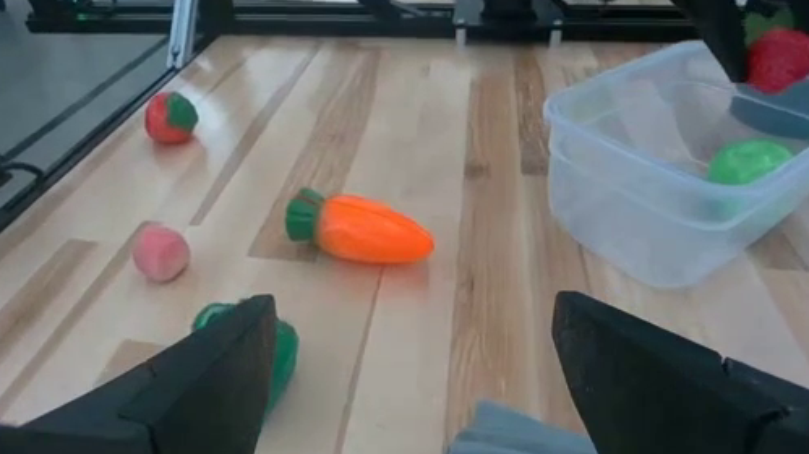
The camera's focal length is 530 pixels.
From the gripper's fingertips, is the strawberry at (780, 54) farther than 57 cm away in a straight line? No.
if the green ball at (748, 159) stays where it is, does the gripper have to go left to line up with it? No.
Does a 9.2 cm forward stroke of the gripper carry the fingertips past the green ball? No.
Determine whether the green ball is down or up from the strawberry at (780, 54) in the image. down
